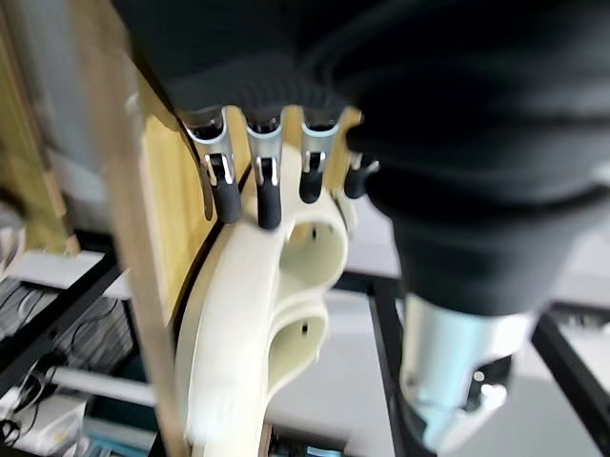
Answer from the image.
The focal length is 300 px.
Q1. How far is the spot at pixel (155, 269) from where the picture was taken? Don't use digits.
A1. one hundred thirty-four millimetres

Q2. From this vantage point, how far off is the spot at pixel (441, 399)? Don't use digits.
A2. one hundred two millimetres

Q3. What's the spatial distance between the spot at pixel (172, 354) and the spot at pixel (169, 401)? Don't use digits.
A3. twenty-one millimetres

